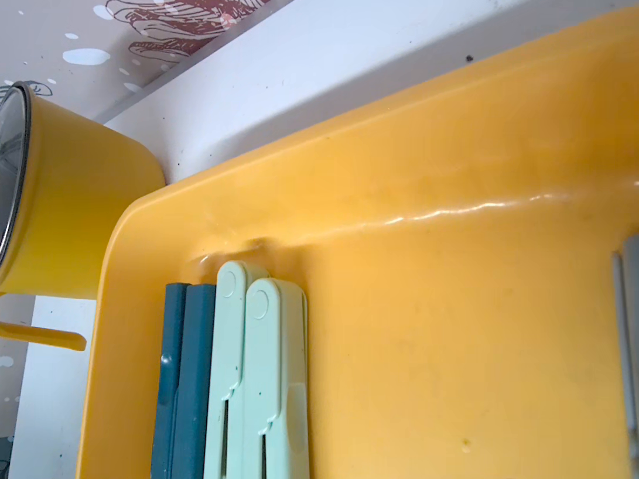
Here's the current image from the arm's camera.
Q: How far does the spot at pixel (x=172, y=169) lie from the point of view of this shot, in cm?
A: 39.6
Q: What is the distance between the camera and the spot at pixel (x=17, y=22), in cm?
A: 44.6
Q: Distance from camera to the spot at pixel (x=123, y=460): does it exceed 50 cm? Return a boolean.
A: false
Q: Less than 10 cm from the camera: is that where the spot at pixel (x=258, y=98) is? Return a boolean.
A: false
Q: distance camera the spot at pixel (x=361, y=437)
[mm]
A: 203
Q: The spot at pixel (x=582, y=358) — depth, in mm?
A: 152
